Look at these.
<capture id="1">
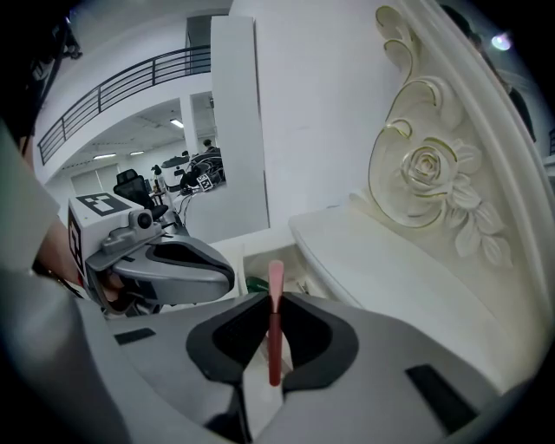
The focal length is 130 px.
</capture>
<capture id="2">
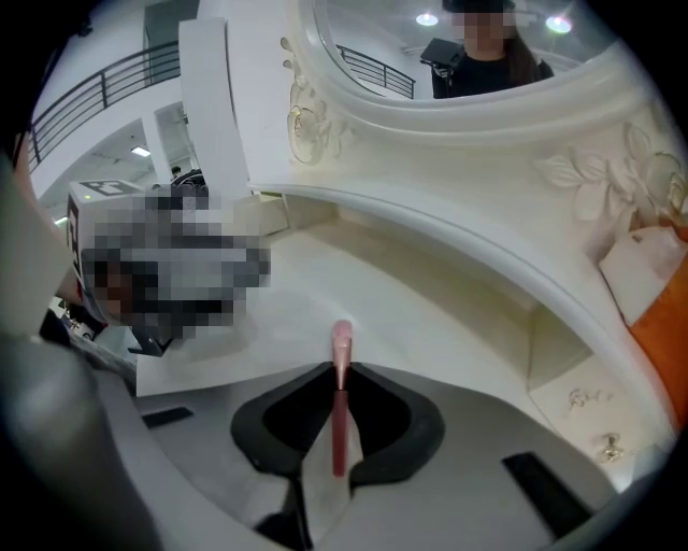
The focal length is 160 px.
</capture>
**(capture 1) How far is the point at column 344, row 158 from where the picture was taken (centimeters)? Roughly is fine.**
24 centimetres

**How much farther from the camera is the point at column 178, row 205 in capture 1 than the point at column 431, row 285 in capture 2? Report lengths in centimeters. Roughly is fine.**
52 centimetres

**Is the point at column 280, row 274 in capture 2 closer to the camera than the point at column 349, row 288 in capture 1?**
no

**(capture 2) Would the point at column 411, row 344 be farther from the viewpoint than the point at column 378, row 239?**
no

